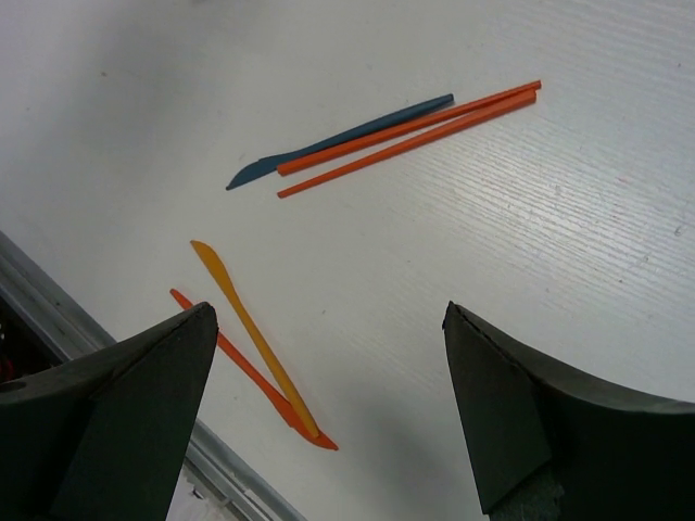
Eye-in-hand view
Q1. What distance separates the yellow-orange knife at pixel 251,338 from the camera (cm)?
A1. around 33 cm

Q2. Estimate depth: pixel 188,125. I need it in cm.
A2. around 37 cm

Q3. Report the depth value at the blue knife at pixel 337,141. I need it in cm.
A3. around 31 cm

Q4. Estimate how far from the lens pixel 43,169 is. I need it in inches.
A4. around 18 in

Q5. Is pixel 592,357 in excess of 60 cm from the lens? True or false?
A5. false

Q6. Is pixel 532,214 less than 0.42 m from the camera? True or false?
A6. true

